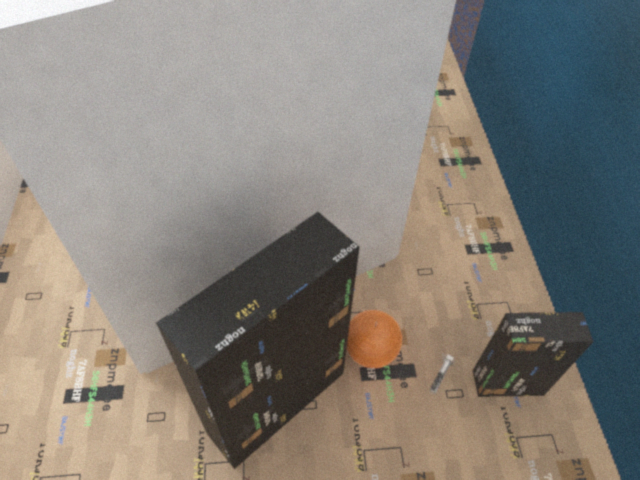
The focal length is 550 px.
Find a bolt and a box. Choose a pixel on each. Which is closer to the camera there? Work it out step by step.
Bolt: pixel (442, 373), depth ≈ 75.0 cm
Box: pixel (530, 353), depth ≈ 63.6 cm
Compare the depths: 63.6 < 75.0
Answer: box
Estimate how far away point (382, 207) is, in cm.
74.7
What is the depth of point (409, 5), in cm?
51.0
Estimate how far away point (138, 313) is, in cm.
64.6
